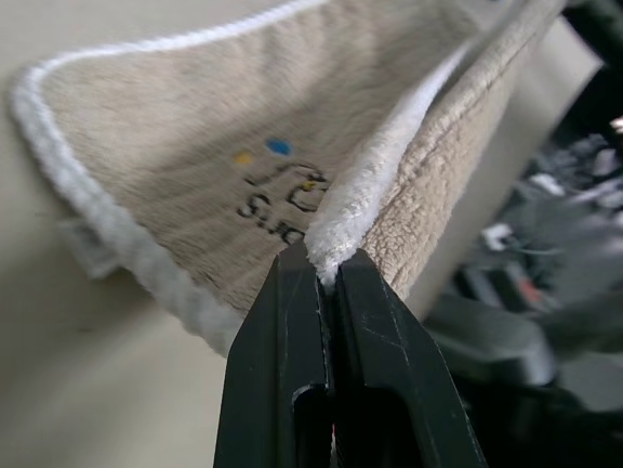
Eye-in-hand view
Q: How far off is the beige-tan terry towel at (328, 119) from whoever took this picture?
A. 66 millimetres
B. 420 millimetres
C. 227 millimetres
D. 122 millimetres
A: C
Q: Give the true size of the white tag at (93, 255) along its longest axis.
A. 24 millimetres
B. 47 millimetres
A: A
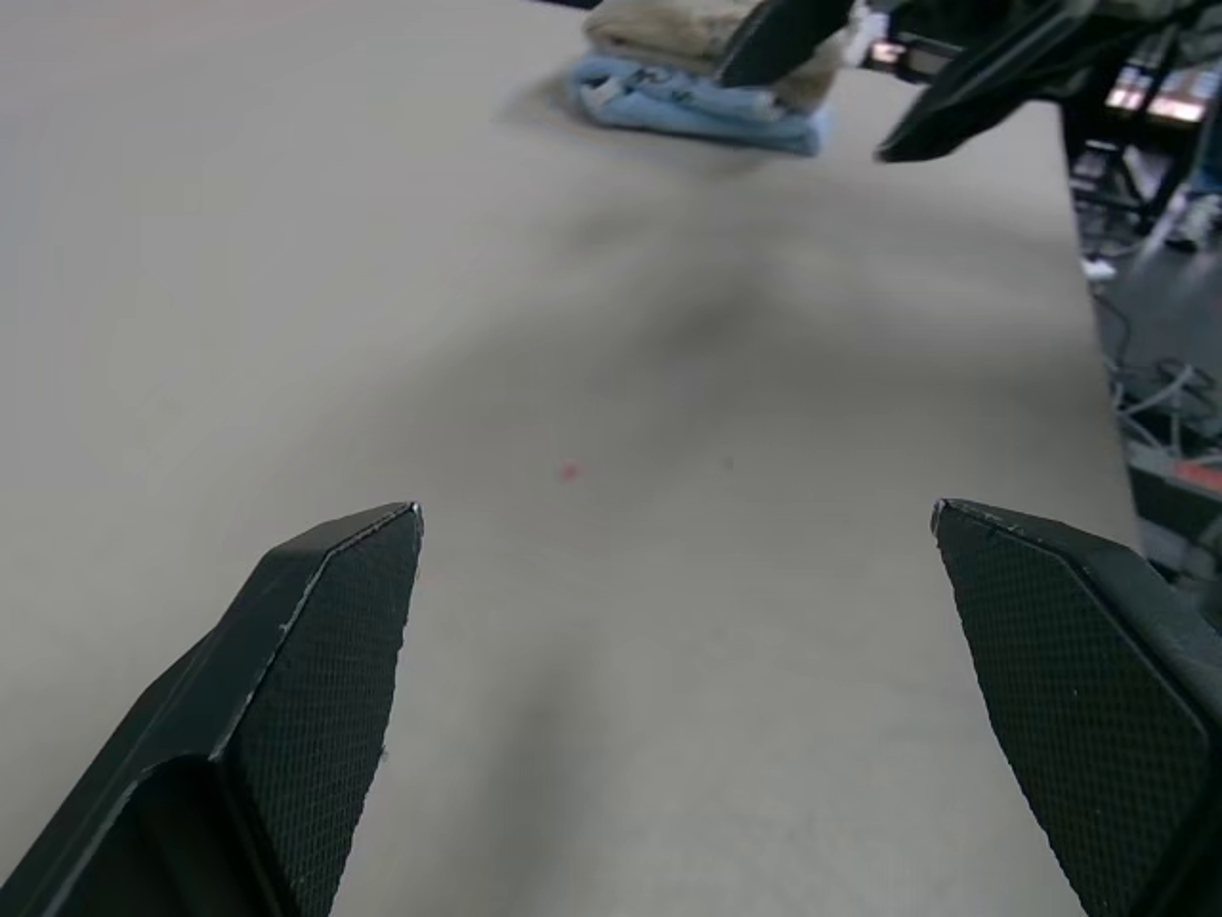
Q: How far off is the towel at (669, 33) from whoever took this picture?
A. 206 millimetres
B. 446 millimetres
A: B
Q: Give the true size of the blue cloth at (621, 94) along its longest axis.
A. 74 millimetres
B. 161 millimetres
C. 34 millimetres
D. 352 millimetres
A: B
